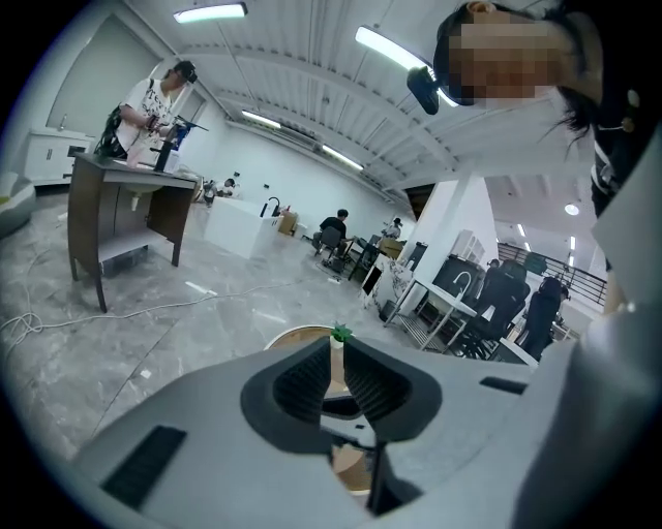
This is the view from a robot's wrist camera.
Where along the depth axis is pixel [363, 156], counting from the camera, in m? Tell me briefly.
=> Approximately 3.13 metres.
So is pixel [300, 129] further from the camera than 1 metre, would you say? Write 1 for yes and 0 for no.
=> 1
Is the gap between the camera and pixel [241, 178] smaller than 2 metres? Write 1 for yes and 0 for no.
=> 0
How far from the camera would you say pixel [387, 284] is, in m? Tell me briefly.
=> Close to 2.03 metres.
